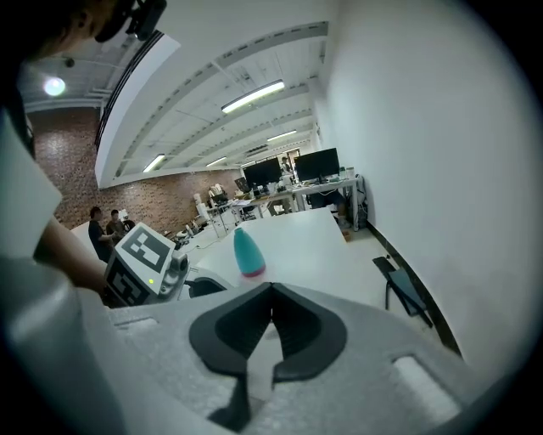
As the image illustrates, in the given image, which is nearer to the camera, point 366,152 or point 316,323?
point 316,323

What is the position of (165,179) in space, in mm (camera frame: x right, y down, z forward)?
(-3913, -1423, 3798)

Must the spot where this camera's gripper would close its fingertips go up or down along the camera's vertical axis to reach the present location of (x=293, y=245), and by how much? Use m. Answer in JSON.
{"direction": "down", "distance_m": 0.045}

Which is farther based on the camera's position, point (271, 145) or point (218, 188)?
point (218, 188)

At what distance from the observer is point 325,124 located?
6.834 ft

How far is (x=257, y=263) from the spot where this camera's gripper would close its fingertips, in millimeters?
257

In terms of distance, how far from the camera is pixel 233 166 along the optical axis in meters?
4.66

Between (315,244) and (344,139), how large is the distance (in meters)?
2.10

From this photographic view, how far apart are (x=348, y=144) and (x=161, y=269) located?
2.31 meters

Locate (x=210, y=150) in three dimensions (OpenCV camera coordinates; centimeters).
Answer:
(-229.3, -250.7, 416.5)

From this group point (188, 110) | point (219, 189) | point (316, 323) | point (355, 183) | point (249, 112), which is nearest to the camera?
point (316, 323)

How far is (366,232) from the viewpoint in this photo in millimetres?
1526

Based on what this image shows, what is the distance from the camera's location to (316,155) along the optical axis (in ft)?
5.13

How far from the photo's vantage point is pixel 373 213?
1372 mm

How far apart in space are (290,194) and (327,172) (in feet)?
1.97

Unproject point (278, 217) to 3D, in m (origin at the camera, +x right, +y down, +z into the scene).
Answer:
(0.036, -0.004, 0.787)

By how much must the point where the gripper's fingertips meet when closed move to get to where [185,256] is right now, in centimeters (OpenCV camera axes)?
(-11.9, 0.1, 5.4)

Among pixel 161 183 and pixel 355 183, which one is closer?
pixel 355 183

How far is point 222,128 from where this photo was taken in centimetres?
304.3

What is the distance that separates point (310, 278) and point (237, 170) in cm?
511.1

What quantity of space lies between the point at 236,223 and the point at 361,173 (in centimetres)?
290.7

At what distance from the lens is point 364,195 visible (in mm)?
1521

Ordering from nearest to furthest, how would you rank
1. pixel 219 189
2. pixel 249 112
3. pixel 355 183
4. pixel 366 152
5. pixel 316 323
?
pixel 316 323, pixel 366 152, pixel 355 183, pixel 249 112, pixel 219 189

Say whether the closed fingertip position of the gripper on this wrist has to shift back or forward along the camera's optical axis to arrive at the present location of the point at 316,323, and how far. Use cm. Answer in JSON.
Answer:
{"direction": "back", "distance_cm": 4.6}

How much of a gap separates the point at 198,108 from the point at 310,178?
8.322 ft

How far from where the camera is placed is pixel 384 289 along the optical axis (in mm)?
768

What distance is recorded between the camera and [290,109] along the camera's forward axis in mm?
2959
